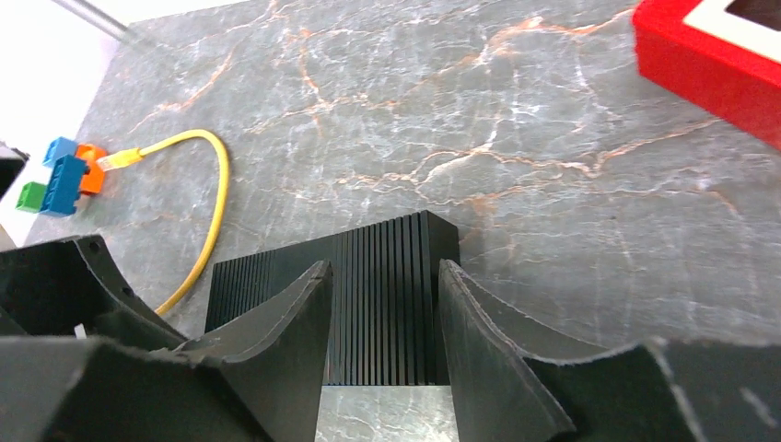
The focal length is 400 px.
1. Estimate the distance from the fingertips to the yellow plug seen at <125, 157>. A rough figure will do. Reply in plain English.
13 in, roughly.
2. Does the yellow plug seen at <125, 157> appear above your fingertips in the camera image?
Yes.
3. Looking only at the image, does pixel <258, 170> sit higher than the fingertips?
Yes.
